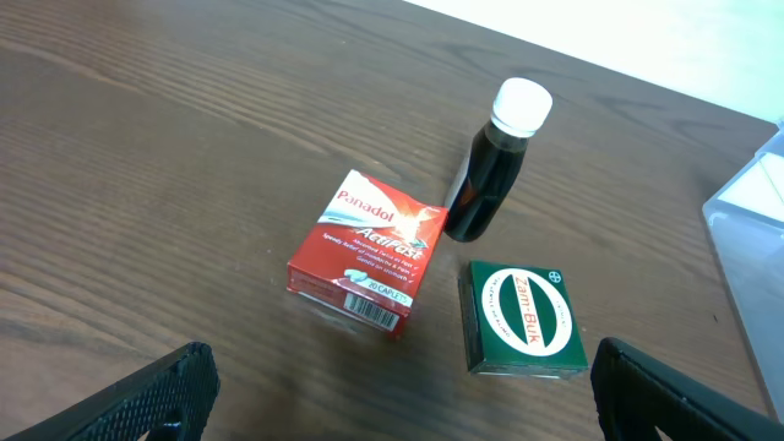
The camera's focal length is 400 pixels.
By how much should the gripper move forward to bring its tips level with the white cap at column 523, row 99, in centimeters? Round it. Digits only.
16
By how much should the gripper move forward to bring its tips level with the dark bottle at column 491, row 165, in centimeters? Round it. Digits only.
16
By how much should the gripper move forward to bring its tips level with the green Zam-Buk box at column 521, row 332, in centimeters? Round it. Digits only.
10
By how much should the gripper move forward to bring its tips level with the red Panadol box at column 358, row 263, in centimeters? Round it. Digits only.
12
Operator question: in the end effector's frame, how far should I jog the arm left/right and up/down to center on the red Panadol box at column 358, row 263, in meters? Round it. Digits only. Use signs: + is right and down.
(-0.02, 0.05)
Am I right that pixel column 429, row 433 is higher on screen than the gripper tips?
no
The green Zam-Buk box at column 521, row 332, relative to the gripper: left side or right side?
right
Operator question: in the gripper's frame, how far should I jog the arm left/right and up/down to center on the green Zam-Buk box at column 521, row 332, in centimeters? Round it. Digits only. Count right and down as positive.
(7, 8)
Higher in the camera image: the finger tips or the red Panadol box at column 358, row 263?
the red Panadol box at column 358, row 263
